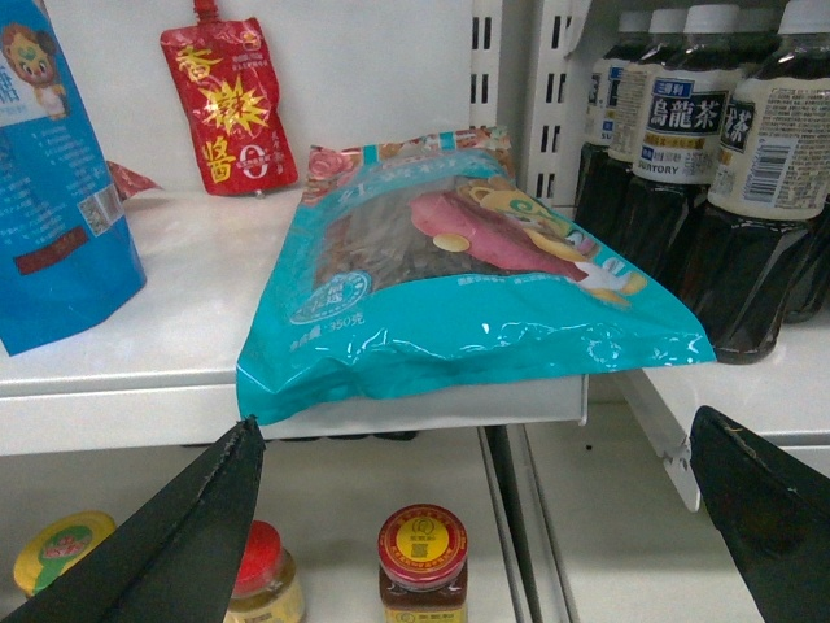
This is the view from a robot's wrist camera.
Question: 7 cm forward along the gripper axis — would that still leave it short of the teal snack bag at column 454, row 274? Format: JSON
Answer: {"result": true}

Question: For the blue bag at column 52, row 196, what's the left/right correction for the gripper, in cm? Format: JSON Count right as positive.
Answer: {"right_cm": -20.4}

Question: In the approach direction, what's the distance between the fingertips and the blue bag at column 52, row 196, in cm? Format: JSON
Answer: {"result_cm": 19.3}

